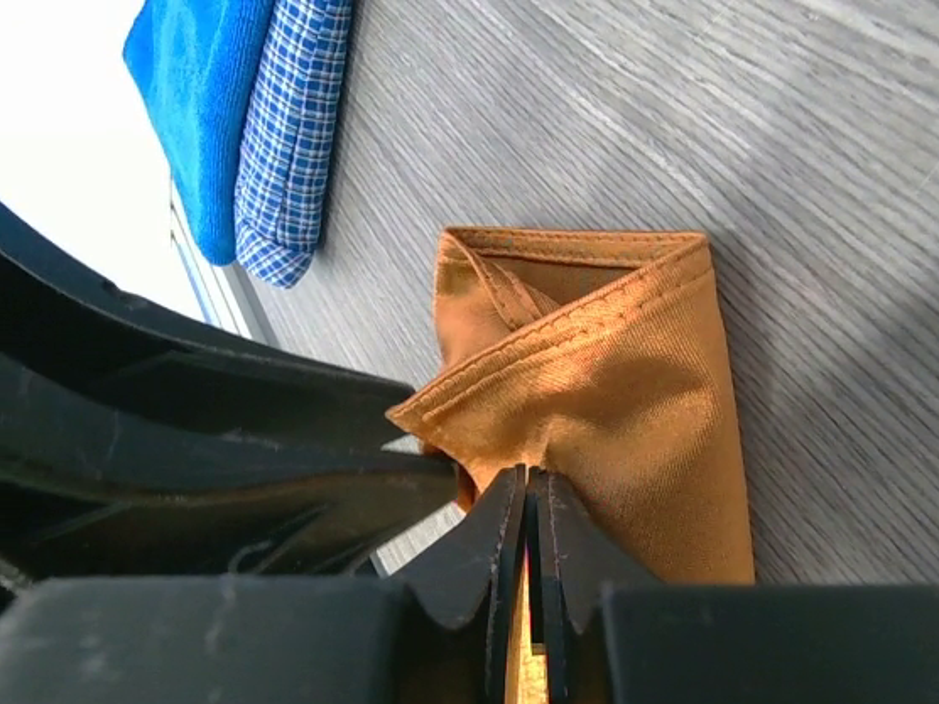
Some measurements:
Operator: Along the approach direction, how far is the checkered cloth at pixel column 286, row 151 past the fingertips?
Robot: Approx. 153 millimetres.
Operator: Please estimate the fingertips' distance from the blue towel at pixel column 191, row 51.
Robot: I estimate 247 millimetres.
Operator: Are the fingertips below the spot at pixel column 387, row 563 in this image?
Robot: No.
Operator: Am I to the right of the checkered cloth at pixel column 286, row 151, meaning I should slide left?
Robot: yes
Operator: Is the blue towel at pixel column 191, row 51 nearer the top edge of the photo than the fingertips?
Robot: Yes.
